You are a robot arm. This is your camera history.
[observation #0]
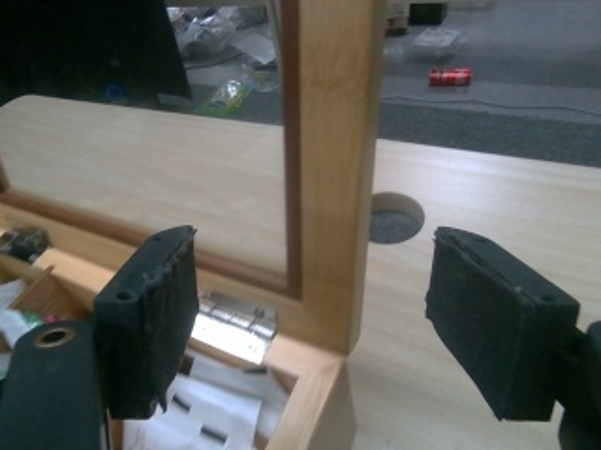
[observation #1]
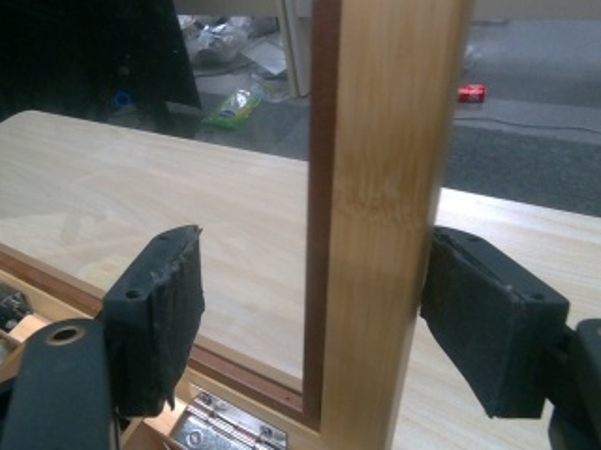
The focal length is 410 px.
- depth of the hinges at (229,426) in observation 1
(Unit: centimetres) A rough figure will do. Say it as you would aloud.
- thirteen centimetres
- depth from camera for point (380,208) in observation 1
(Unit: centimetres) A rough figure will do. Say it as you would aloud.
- six centimetres
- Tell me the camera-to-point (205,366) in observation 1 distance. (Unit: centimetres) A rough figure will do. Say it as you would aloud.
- thirteen centimetres
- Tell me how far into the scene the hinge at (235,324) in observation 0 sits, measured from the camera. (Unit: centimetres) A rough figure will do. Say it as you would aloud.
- sixteen centimetres
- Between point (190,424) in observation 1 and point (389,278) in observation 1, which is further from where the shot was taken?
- point (190,424) in observation 1
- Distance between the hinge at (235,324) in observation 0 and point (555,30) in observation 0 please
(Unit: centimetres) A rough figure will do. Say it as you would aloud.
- two hundred centimetres
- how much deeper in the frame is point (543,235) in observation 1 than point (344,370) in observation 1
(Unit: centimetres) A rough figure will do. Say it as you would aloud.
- seventeen centimetres
